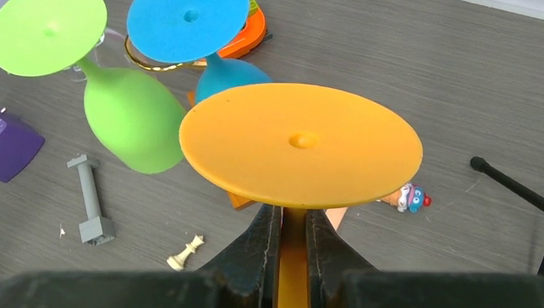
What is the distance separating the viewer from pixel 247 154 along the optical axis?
107 mm

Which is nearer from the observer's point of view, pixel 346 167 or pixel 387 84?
pixel 346 167

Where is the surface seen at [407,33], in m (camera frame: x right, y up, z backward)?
(0.227, 0.202, -0.601)

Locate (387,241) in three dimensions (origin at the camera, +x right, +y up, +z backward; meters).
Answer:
(0.159, -0.120, -0.486)

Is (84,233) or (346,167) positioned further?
(84,233)

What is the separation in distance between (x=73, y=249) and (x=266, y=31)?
0.458 m

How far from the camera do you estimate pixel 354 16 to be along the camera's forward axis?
632mm

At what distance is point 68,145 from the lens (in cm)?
63.6

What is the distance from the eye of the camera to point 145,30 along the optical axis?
0.750ft

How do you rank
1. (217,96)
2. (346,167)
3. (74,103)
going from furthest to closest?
(74,103) > (217,96) > (346,167)

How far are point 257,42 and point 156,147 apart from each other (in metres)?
0.339

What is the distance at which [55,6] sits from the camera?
0.254m

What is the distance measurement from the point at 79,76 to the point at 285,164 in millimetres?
685

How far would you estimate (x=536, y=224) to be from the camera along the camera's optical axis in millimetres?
457

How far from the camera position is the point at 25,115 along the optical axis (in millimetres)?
675

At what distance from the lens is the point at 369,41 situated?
1.997 feet

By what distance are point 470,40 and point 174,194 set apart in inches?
20.95

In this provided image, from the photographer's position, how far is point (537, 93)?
52.3cm

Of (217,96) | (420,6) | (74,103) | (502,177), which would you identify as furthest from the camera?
(74,103)

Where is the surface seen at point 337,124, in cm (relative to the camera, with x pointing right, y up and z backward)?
(2.3, 1.0, -12.4)

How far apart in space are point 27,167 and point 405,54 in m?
0.650

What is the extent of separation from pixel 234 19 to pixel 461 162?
0.420m

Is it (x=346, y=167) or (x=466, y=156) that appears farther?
(x=466, y=156)
